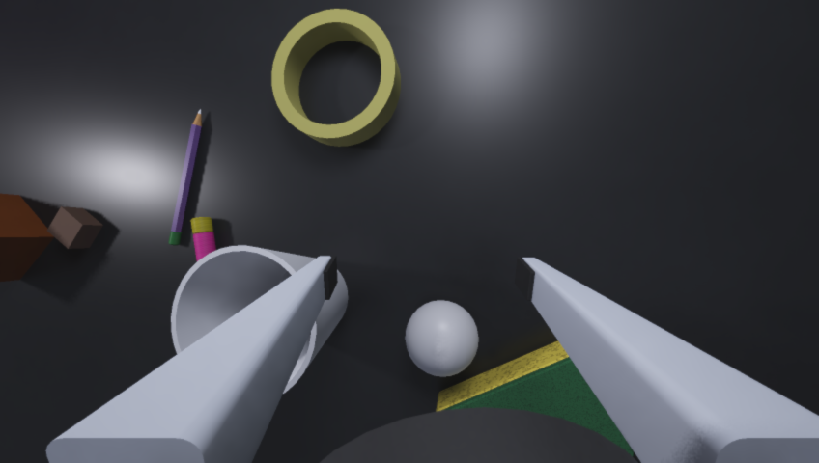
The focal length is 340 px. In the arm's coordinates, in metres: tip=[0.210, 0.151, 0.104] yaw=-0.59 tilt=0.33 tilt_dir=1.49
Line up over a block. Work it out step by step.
Block: at (74, 228)
Spot straight below the gripper: (440, 255)
Gap right in the picture ≈ -0.315 m
Gap up in the picture ≈ 0.019 m
Picture right, in the arm's axes = (cos(yaw), sin(yaw)) = (cos(-0.59), sin(-0.59)) = (0.831, -0.556)
Picture up, in the arm's axes = (-sin(yaw), cos(yaw)) = (0.556, 0.831)
Move = gap right × picture right + gap up × picture up = -0.315 × (0.831, -0.556) + 0.019 × (0.556, 0.831) = (-0.251, 0.191) m
New position = tip + move = (0.210, 0.151) + (-0.251, 0.191) = (-0.041, 0.342) m
Length of the move = √((-0.251)² + 0.191²) = 0.315 m
Lined up before moving (within 0.02 m)? 0.315 ≥ 0.02, so no
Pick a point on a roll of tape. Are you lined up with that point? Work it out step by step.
Roll of tape: at (312, 42)
Spot straight below the gripper: (440, 255)
Gap right in the picture ≈ -0.101 m
Gap up in the picture ≈ 0.166 m
Picture right, in the arm's axes = (cos(yaw), sin(yaw)) = (cos(-0.59), sin(-0.59)) = (0.831, -0.556)
Picture up, in the arm's axes = (-sin(yaw), cos(yaw)) = (0.556, 0.831)
Move = gap right × picture right + gap up × picture up = -0.101 × (0.831, -0.556) + 0.166 × (0.556, 0.831) = (0.008, 0.194) m
New position = tip + move = (0.210, 0.151) + (0.008, 0.194) = (0.218, 0.345) m
Length of the move = √(0.008² + 0.194²) = 0.194 m
Lined up (within 0.02 m)? 0.194 ≥ 0.02, so no
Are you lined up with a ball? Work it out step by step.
Ball: at (441, 338)
Spot straight below the gripper: (440, 255)
Gap right in the picture ≈ 0.004 m
Gap up in the picture ≈ -0.048 m
Picture right, in the arm's axes = (cos(yaw), sin(yaw)) = (cos(-0.59), sin(-0.59)) = (0.831, -0.556)
Picture up, in the arm's axes = (-sin(yaw), cos(yaw)) = (0.556, 0.831)
Move = gap right × picture right + gap up × picture up = 0.004 × (0.831, -0.556) + (-0.048) × (0.556, 0.831) = (-0.023, -0.042) m
New position = tip + move = (0.210, 0.151) + (-0.023, -0.042) = (0.187, 0.109) m
Length of the move = √((-0.023)² + (-0.042)²) = 0.048 m
Lined up (within 0.02 m)? 0.048 ≥ 0.02, so no
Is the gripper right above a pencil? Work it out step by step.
Pencil: at (185, 180)
Spot straight below the gripper: (440, 255)
Gap right in the picture ≈ -0.216 m
Gap up in the picture ≈ 0.060 m
Picture right, in the arm's axes = (cos(yaw), sin(yaw)) = (cos(-0.59), sin(-0.59)) = (0.831, -0.556)
Picture up, in the arm's axes = (-sin(yaw), cos(yaw)) = (0.556, 0.831)
Move = gap right × picture right + gap up × picture up = -0.216 × (0.831, -0.556) + 0.060 × (0.556, 0.831) = (-0.146, 0.170) m
New position = tip + move = (0.210, 0.151) + (-0.146, 0.170) = (0.064, 0.321) m
Length of the move = √((-0.146)² + 0.170²) = 0.224 m
Lined up (within 0.02 m)? 0.224 ≥ 0.02, so no
